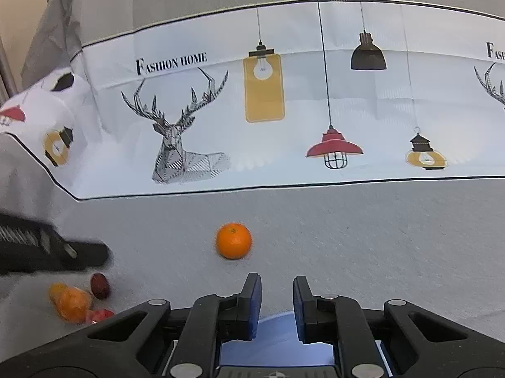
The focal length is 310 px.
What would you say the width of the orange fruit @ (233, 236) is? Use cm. 4 centimeters.
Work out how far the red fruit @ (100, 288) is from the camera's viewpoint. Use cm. 28 centimeters.
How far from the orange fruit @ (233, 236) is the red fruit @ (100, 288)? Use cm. 16 centimeters.
